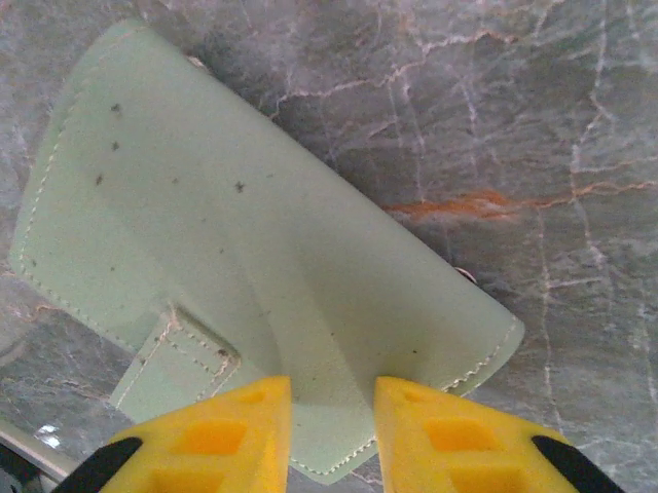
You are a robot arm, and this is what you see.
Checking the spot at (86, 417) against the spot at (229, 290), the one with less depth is the spot at (229, 290).
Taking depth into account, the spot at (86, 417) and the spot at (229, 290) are 0.164 m apart.
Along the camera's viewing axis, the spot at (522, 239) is 0.082 m out.
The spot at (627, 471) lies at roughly 0.091 m from the camera.
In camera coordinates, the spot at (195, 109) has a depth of 0.079 m.
